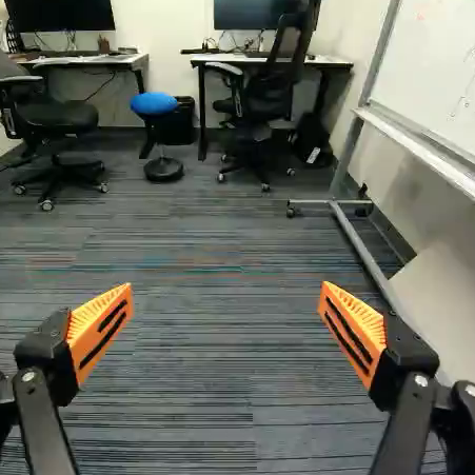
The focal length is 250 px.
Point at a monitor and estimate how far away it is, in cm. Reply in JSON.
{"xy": [71, 1], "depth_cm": 186.9}
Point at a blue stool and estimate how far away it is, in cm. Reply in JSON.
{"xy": [153, 106], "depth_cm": 163.8}
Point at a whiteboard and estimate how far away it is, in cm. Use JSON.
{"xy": [464, 70], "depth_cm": 72.9}
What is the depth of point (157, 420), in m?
0.831
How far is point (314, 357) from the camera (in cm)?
98.8
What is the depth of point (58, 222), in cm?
160.7
